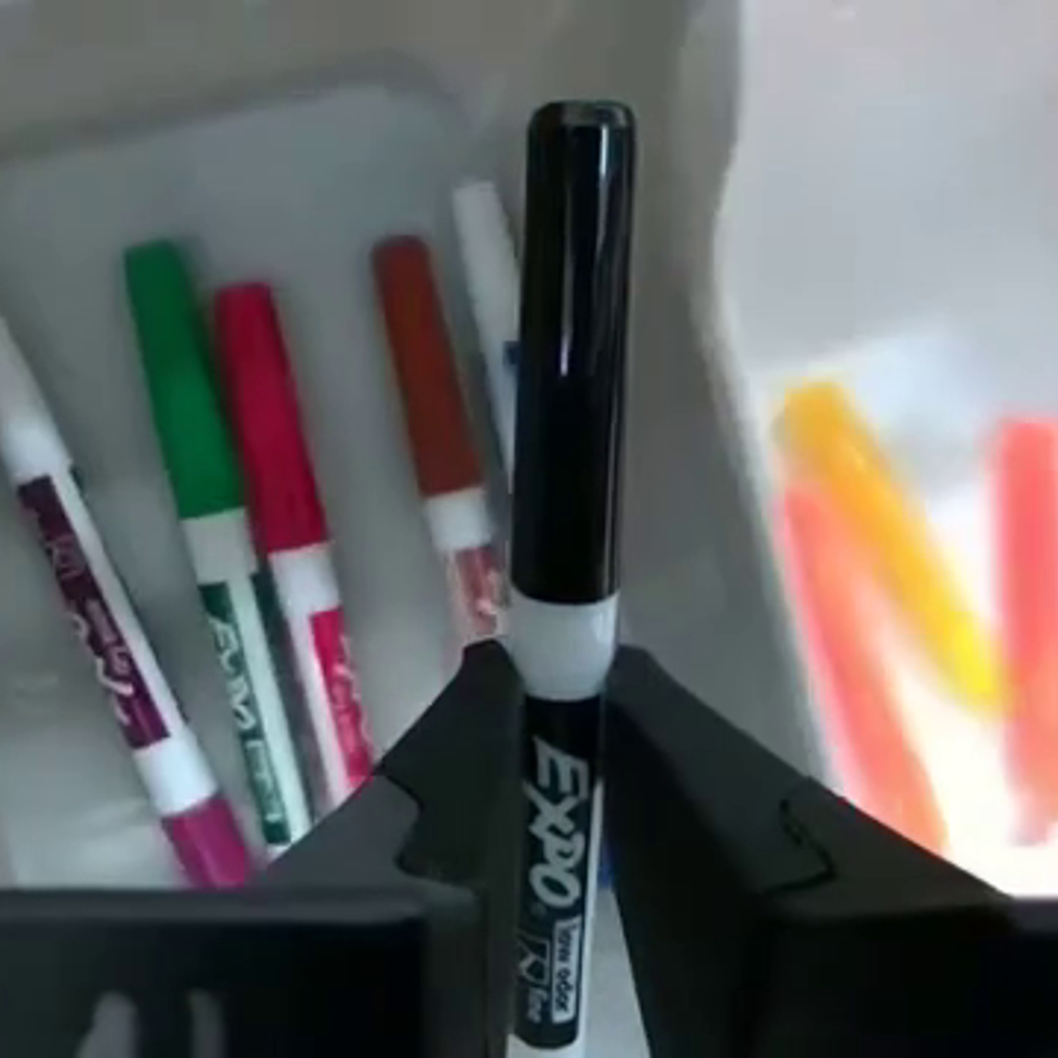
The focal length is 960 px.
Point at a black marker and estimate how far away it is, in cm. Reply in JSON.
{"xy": [580, 160], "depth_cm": 8.4}
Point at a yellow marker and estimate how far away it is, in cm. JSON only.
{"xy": [827, 442], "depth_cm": 19.4}
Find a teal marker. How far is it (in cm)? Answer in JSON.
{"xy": [168, 312], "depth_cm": 15.9}
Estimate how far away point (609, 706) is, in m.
0.10
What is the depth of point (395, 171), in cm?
17.3
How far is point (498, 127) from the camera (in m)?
0.17
